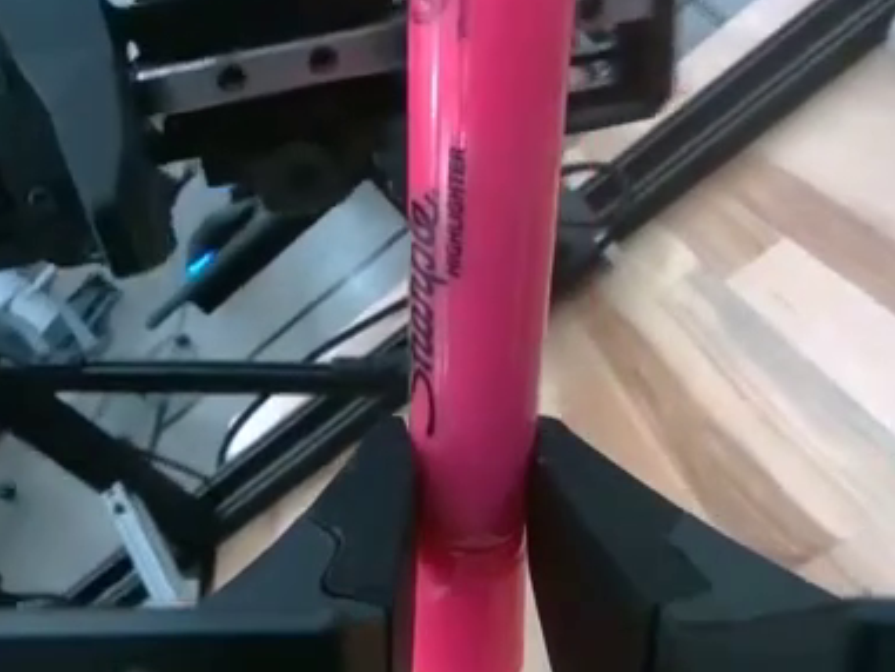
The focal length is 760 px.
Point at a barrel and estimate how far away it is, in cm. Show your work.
Position in the image: (468, 504)
Opposite edges: (412, 293), (548, 293)
Size in pixels = 548 − 412 = 136 px
Real size ≈ 1.5 cm
Depth = focal length × real size / size in pixels = 760 × 1.5 / 136 = 8.4 cm
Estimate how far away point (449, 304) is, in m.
0.085
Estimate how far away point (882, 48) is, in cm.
51.5
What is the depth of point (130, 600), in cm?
67.2
